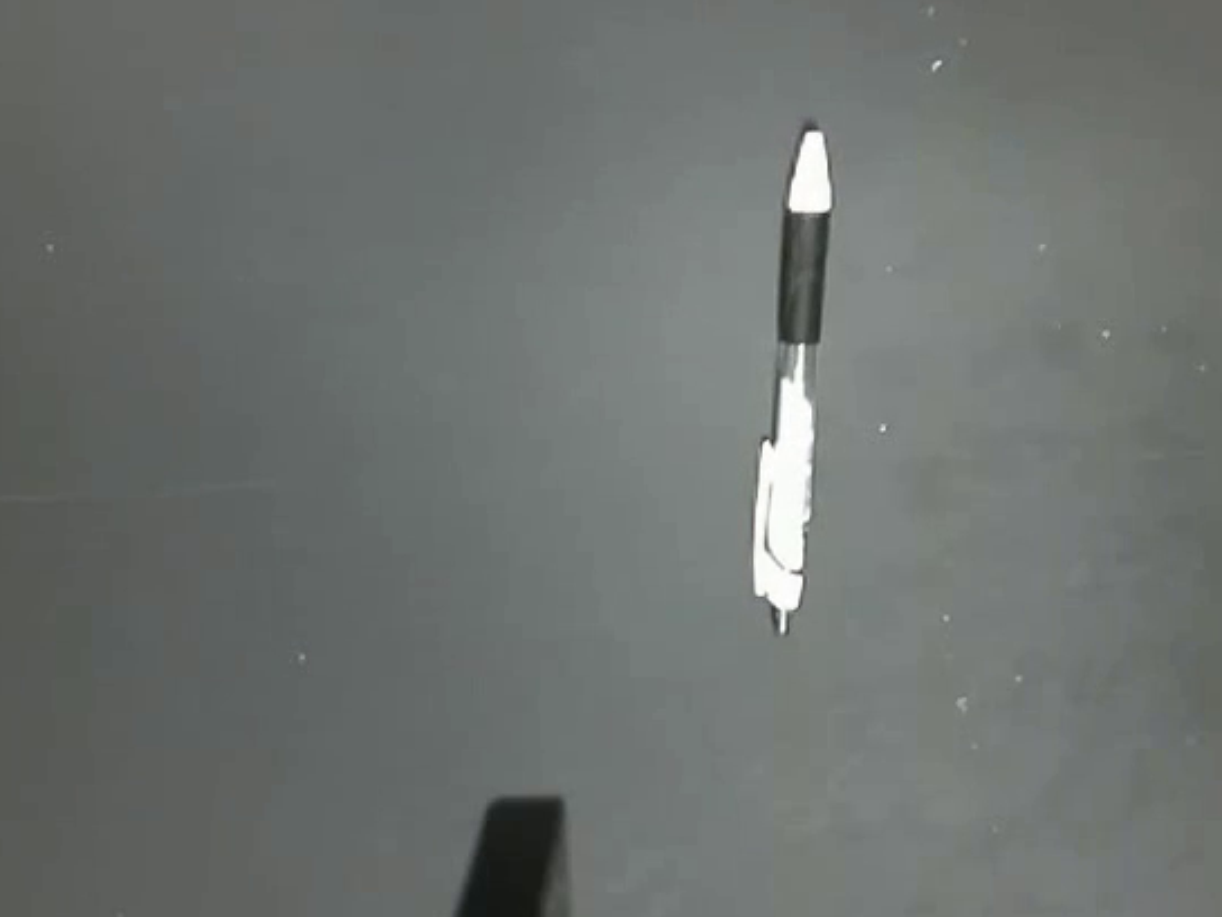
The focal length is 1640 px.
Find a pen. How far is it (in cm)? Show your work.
Pixel: (806, 202)
Opposite edges: (774, 628), (807, 125)
Size in pixels = sqrt((807 - 774)^2 + (628 - 125)^2) = 504 px
Actual size ≈ 14.0 cm
Distance from the camera = focal length * actual size / size in pixels = 1640 * 14.0 / 504 = 45.6 cm
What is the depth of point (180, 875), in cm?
51.6
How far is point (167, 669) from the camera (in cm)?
48.8
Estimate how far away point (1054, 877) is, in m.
0.519
